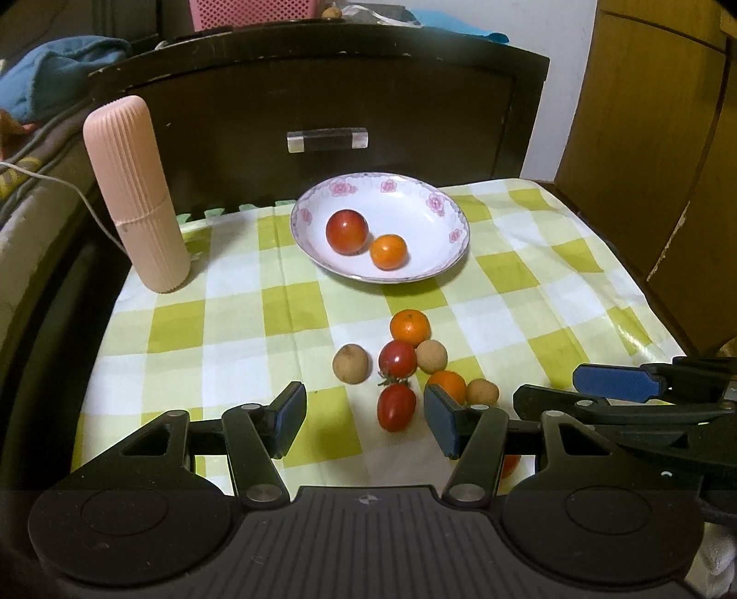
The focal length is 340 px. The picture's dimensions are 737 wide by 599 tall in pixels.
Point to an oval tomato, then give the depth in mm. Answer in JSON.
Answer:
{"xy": [395, 407], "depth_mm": 232}

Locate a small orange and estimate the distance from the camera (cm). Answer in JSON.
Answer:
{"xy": [389, 251], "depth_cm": 32.1}

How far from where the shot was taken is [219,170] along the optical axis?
14.37 inches

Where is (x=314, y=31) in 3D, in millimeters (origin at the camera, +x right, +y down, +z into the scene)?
(-55, -288, 264)

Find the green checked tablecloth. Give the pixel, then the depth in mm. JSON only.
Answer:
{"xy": [529, 286], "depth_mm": 340}

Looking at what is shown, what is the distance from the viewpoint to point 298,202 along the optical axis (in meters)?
0.356

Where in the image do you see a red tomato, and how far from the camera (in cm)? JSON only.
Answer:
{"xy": [346, 231], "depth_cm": 32.4}

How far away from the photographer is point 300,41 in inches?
10.63

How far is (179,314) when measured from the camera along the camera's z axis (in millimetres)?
294

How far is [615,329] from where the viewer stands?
29.9 centimetres

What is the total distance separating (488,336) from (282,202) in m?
0.293

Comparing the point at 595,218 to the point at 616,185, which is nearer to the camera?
the point at 616,185

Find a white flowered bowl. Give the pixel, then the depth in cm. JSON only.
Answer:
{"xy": [382, 184], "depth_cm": 40.5}

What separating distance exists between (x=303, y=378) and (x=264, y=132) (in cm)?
27.9

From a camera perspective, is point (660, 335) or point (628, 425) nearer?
point (628, 425)

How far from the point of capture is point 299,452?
0.737 ft

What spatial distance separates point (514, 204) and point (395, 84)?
0.224m

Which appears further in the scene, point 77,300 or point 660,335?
point 660,335

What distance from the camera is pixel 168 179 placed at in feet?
1.161

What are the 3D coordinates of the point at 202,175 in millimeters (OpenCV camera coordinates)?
(-202, -167, 363)

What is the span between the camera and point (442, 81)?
13.00 inches

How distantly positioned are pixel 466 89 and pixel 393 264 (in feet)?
0.797

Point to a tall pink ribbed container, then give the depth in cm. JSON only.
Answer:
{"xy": [136, 194], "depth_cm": 22.1}
